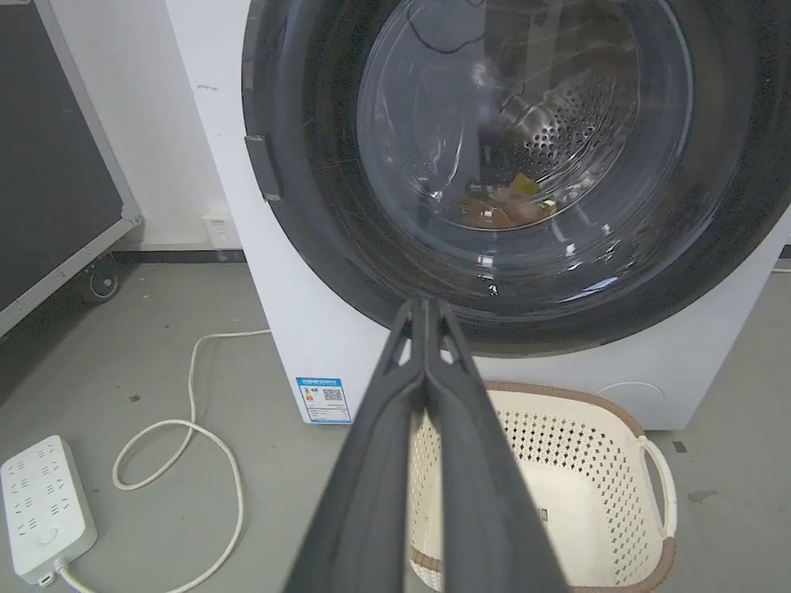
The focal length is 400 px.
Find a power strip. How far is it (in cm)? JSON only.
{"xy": [47, 507], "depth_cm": 57.1}
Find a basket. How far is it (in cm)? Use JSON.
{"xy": [582, 445], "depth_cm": 57.2}
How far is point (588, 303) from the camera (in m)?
0.443
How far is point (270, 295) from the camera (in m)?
0.509
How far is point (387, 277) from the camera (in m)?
0.449
